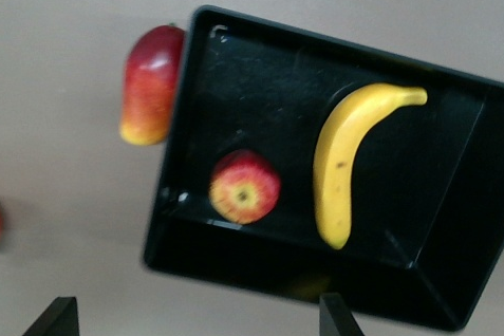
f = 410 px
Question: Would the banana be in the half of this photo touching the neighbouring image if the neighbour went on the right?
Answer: Yes.

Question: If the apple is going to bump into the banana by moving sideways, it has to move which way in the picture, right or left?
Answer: Right.

